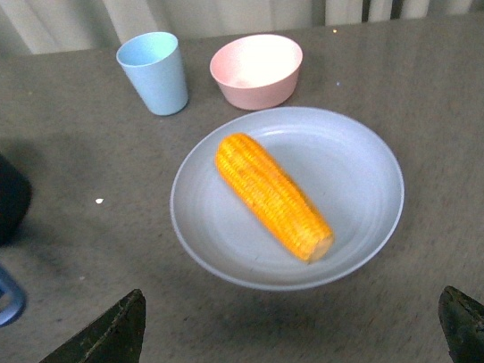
Q1. Seen from in front of a backlit sign showing this photo, does the cup at 153,84 appear to the left or right of the corn at 246,167?
A1. Left.

Q2. A caption banner slides in from one edge of the photo. From which edge, bottom or top, must it come to cover the cup at 153,84 before the corn at 246,167?
A2. Top.

